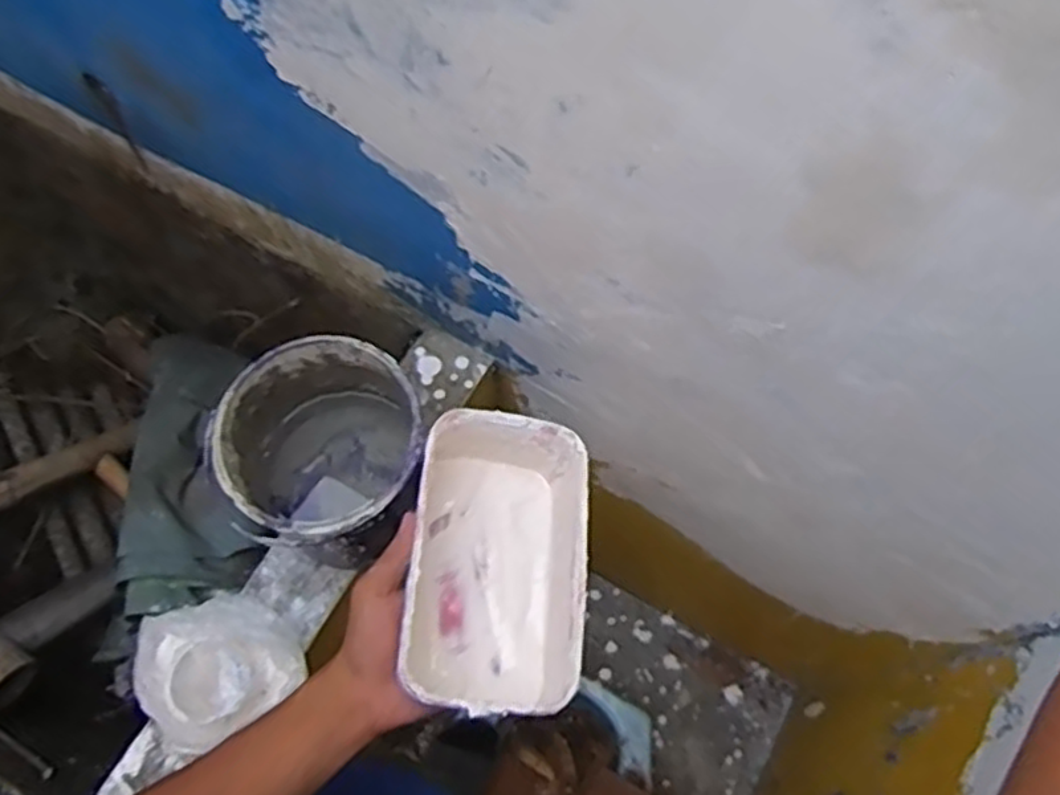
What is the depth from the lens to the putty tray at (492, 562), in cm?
55.2
